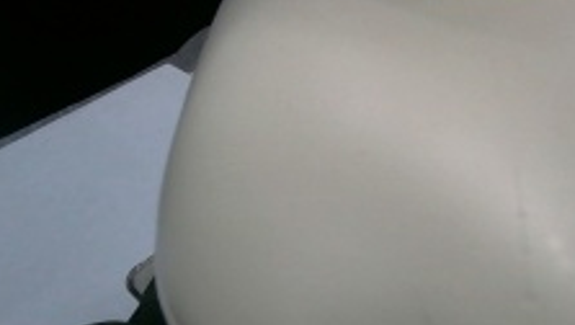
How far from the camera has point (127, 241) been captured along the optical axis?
1.359 ft

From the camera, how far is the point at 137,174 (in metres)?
0.47

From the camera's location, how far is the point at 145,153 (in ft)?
1.60

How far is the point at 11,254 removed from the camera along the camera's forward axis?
415 millimetres

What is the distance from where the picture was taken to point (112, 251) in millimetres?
409

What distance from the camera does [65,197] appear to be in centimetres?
45.4

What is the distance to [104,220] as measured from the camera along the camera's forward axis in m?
0.43

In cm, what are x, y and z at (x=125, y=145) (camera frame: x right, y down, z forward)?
(-13.6, -1.3, 49.7)

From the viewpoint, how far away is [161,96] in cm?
54.6

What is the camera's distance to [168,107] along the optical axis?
53.5 cm
